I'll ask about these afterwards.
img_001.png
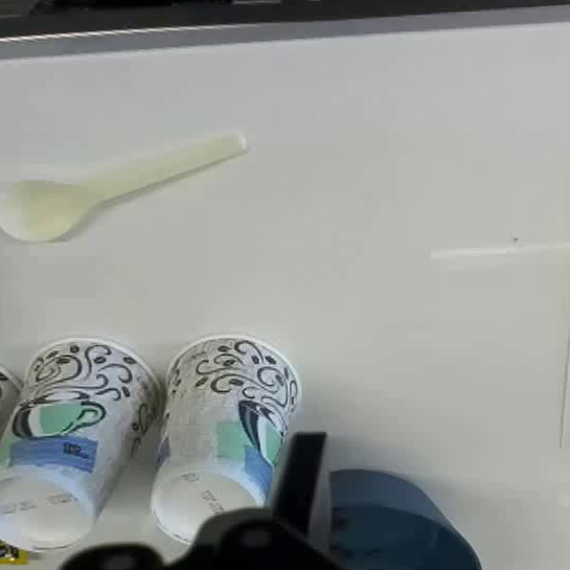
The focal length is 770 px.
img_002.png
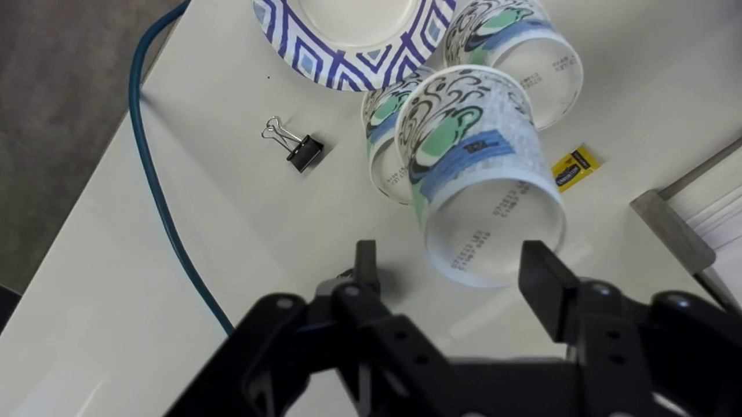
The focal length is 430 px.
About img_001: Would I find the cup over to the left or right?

left

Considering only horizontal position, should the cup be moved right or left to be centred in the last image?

left

